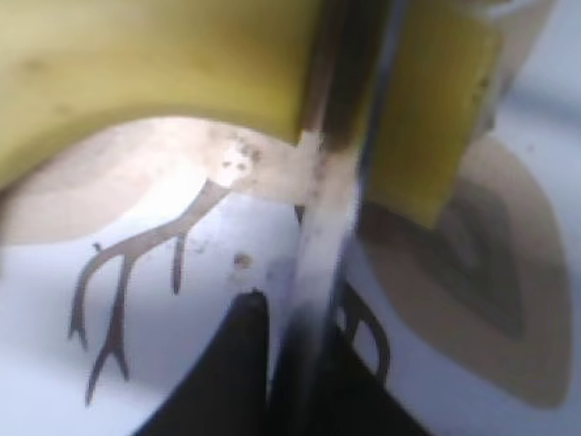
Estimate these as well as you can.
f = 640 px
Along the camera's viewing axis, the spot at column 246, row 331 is 102 millimeters out.
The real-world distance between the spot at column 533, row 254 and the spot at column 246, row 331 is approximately 64 millimeters.
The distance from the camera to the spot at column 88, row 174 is 130 millimeters.
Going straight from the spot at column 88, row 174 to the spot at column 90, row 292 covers 25 millimeters.
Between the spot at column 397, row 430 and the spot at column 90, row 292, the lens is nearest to the spot at column 397, row 430.
